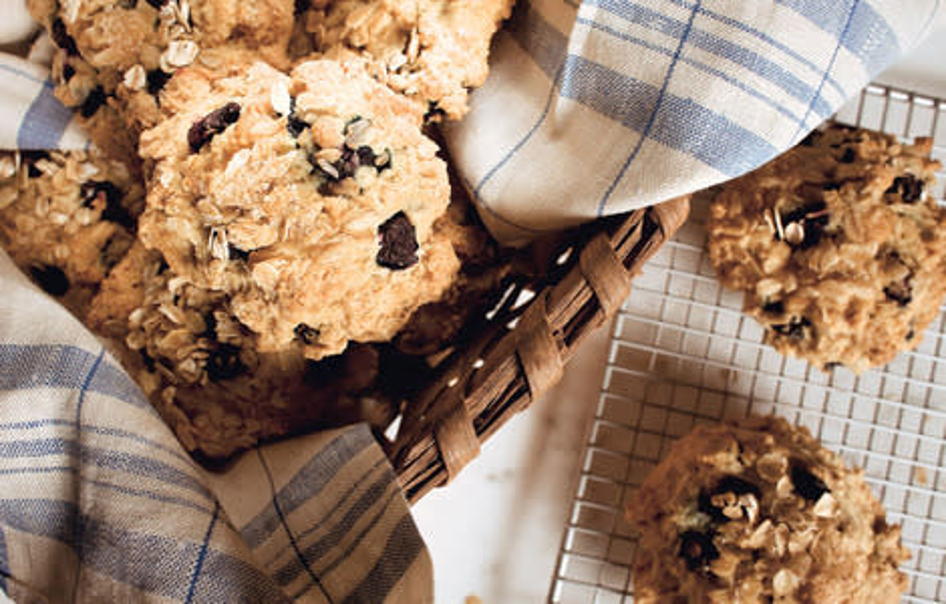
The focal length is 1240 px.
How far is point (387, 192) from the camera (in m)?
0.311
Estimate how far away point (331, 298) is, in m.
0.310
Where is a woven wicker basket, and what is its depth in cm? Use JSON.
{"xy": [524, 343], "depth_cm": 33.0}
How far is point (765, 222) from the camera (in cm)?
39.0
